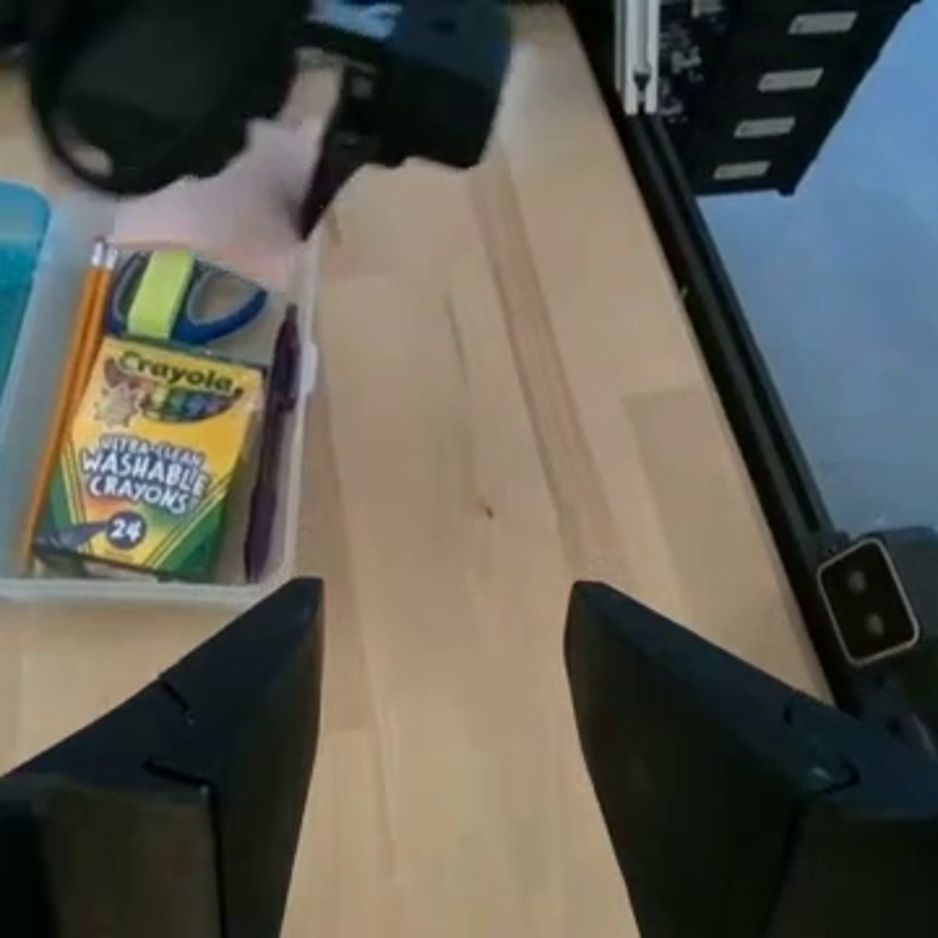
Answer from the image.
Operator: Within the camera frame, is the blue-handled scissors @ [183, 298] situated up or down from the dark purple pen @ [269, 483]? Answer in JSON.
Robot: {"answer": "up"}
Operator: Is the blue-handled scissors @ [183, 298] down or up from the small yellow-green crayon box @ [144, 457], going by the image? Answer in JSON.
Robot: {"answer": "up"}
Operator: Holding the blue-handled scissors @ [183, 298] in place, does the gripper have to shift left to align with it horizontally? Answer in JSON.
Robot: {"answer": true}
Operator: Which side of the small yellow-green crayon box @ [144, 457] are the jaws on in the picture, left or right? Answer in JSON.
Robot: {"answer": "right"}
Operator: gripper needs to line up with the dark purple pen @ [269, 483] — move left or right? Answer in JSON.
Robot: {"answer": "left"}
